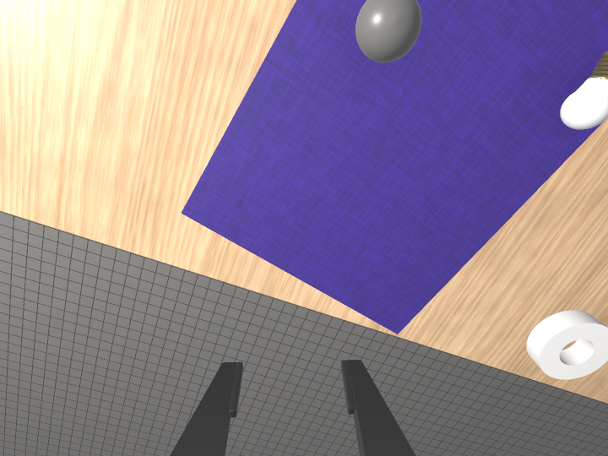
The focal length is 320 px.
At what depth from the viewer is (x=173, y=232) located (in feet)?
0.906

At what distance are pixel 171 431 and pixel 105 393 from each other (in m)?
0.306

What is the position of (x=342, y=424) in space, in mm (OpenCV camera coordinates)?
(155, 794, 1295)

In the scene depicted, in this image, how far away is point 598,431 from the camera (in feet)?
4.342

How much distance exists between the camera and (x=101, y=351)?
1140mm

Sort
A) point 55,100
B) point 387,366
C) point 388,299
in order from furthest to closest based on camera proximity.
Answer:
1. point 387,366
2. point 388,299
3. point 55,100

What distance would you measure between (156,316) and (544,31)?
3.840 feet

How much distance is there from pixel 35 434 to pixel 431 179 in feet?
5.965

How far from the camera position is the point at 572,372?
0.317 m

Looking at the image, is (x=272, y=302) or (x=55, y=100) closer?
(x=55, y=100)

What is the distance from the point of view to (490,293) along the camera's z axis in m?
0.303

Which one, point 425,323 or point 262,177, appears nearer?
point 262,177

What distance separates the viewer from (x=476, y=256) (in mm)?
287

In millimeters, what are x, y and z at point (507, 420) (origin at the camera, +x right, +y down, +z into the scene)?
(823, 775, 1292)

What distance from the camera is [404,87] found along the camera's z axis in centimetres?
23.2

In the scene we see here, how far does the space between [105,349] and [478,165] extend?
4.295ft

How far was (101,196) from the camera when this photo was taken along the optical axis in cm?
26.3
